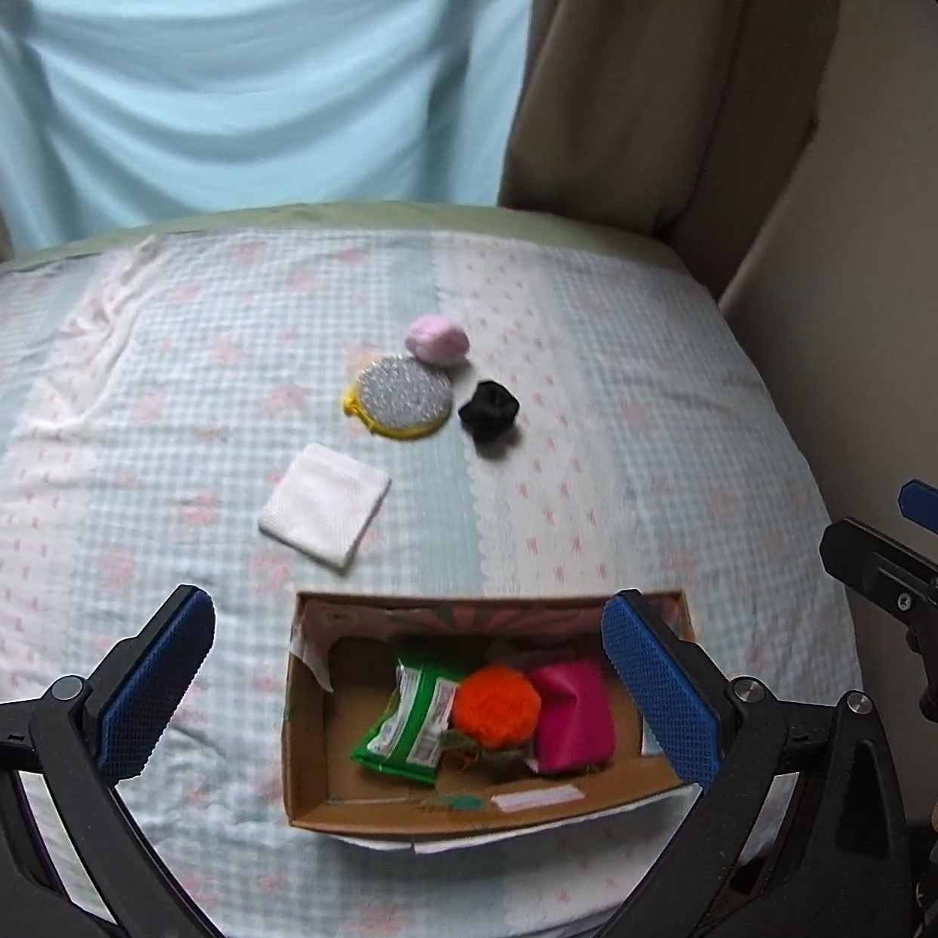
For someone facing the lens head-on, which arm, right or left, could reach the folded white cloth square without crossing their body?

right

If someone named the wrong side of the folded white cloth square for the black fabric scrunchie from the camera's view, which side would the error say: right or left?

left

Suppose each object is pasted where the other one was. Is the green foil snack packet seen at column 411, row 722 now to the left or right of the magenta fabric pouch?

right

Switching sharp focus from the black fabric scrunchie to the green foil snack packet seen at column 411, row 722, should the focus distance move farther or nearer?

nearer

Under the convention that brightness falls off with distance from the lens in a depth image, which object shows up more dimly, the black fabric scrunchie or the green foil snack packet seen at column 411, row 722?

the black fabric scrunchie

